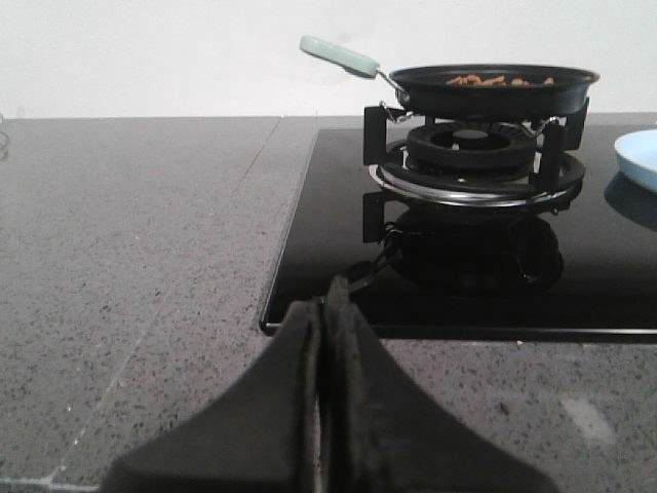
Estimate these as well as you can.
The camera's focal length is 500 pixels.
I'd like the distance from the camera to point (123, 469).
(A) 0.053 m
(B) 0.028 m
A
Checking: how far is point (239, 75) from my camera right now?
(A) 0.338 m
(B) 0.703 m
B
What's the camera depth reading for point (270, 409)?
(A) 0.070 m
(B) 0.104 m
A
Pick the nearer of point (349, 412) and point (82, 58).
(A) point (349, 412)
(B) point (82, 58)
A
depth of point (543, 372)
(A) 0.485 m
(B) 2.261 m
(C) 0.224 m
(D) 1.047 m
C
Along the viewing direction, how far away is point (260, 117)?
(A) 0.728 m
(B) 1.283 m
A
What is the Euclidean distance between point (82, 58) and point (260, 117)?
(A) 0.253 m
(B) 0.131 m
A
